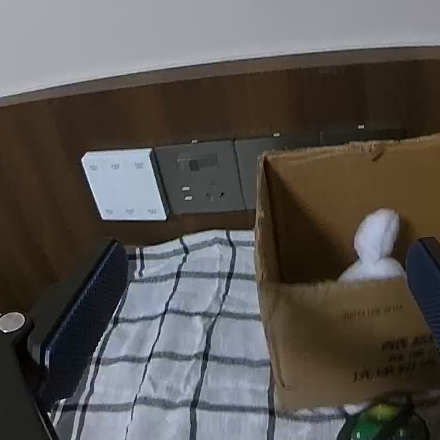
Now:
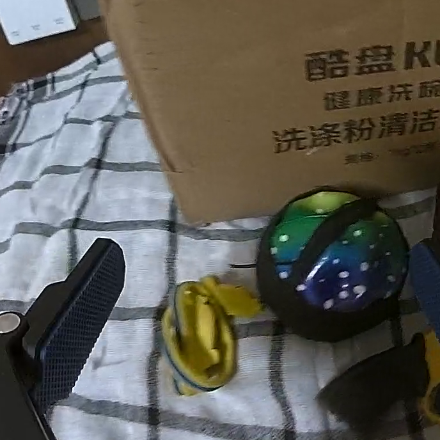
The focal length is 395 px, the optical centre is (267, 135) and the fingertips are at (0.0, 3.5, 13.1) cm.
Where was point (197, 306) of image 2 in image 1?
out of view
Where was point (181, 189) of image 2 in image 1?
[286, 395]
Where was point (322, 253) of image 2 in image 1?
out of view
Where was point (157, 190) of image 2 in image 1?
[256, 383]
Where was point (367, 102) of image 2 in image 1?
[414, 356]
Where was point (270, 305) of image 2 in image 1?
out of view
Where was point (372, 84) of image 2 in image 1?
[418, 349]
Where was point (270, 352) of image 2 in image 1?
out of view
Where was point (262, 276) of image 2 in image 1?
out of view
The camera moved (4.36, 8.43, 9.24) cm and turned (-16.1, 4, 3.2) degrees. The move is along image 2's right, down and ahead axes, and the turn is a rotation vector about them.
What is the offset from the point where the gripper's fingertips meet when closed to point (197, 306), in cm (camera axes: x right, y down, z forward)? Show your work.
Same point in image 1: out of view, so can't triangulate
Estimated depth ~ 16.1 cm
Right of the camera ~ -3.1 cm
Down from the camera ~ 7.5 cm
From the fingertips = (right, down, depth) - fingertips = (-3.1, 7.5, 16.1) - (0.0, 3.5, 13.1) = (-3.1, 4.0, 3.0) cm
Between the fingers? no
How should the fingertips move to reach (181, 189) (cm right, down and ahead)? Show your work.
Same point in image 1: (286, 395)
Lens distortion: too large to triangulate
Estimated depth ~ 18.0 cm
Right of the camera = (x - centre x) * depth / focal length = (181 - 267) * 18.0 / 395 = -3.9 cm
Down from the camera = (y - centre y) * depth / focal length = (189 - 135) * 18.0 / 395 = 2.5 cm
From the fingertips = (right, down, depth) - fingertips = (-3.9, 2.5, 18.0) - (0.0, 3.5, 13.1) = (-3.9, -1.0, 4.9) cm
Between the fingers? no
